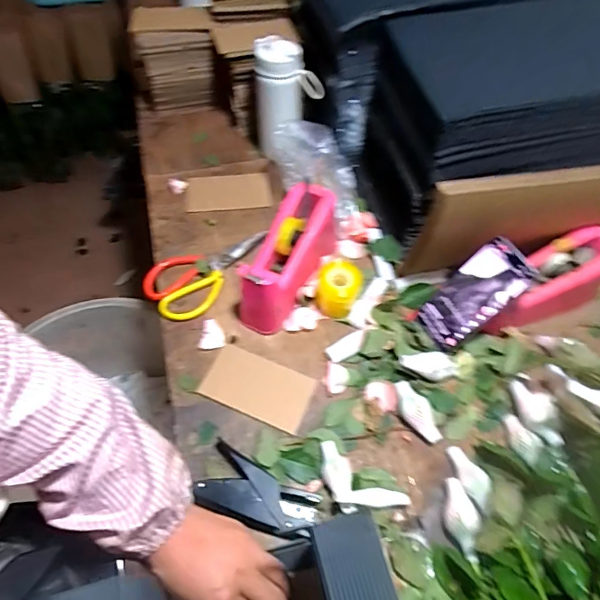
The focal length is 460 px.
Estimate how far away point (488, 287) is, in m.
0.61
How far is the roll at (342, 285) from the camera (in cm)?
66.7
